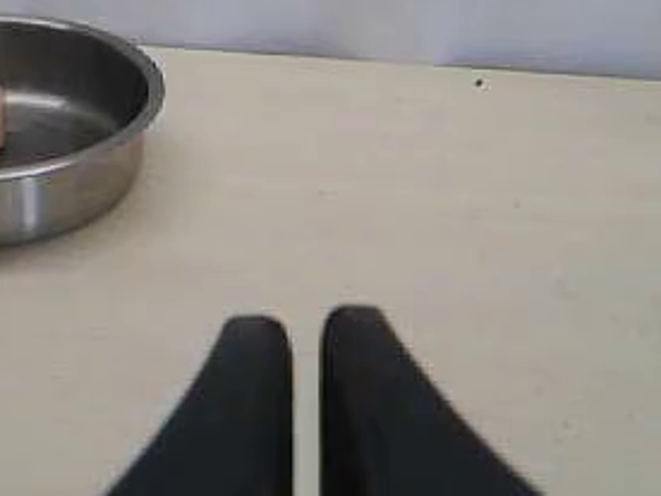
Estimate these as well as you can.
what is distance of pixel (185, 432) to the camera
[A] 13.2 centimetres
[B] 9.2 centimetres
B
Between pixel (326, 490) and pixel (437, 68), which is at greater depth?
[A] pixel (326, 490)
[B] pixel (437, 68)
B
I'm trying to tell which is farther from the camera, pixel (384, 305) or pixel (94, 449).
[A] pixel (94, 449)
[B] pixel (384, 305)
B
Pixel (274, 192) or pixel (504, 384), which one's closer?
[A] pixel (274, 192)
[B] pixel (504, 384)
B
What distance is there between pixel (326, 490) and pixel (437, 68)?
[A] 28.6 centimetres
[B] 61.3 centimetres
B
